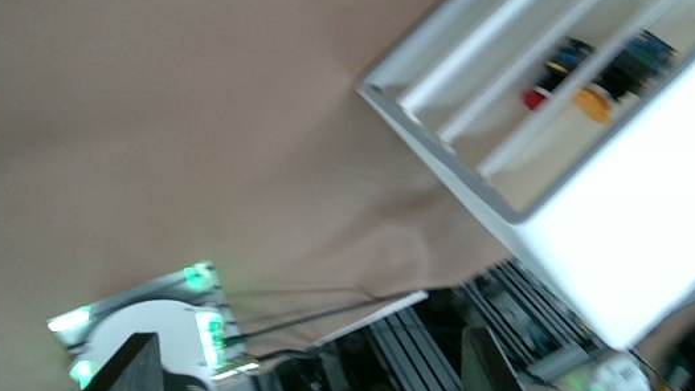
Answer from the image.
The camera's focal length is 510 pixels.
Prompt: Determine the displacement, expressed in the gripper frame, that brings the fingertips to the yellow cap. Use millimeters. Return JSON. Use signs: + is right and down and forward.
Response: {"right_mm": 215, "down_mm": -77, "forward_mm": 278}

